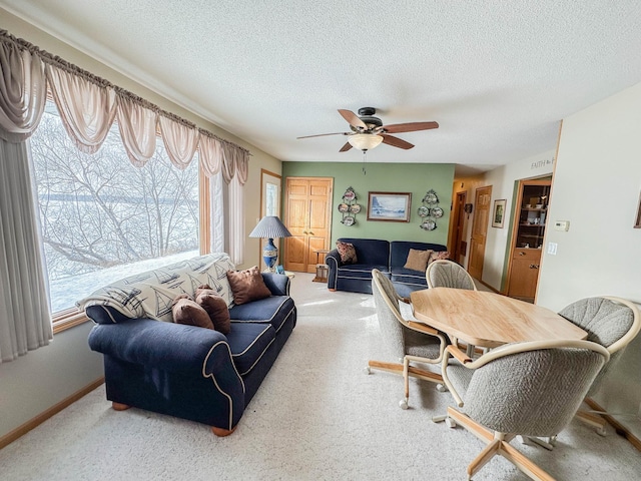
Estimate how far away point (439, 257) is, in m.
4.406
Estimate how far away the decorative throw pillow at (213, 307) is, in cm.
196.3
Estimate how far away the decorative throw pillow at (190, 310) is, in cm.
173.1
